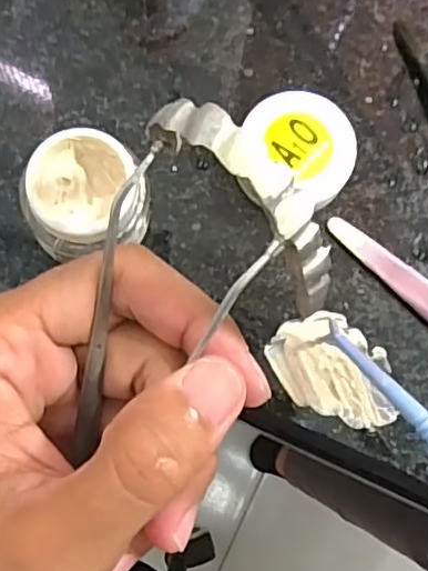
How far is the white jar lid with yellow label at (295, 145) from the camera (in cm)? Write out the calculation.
Opposite edges: (259, 101), (341, 190)
Physical size ≈ 3.3 cm
Size in pixels = √((341 - 259)² + (190 - 101)²) = 121 px
Focal length ≈ 640 px
Distance from the camera = focal length × physical size / size in pixels = 640 × 3.3 / 121 = 17.5 cm
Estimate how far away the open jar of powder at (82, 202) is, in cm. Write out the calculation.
Opposite edges: (74, 127), (74, 259)
Physical size ≈ 3.5 cm
Size in pixels = 259 - 127 = 132 px
Distance from the camera = focal length × physical size / size in pixels = 640 × 3.5 / 132 = 17.0 cm
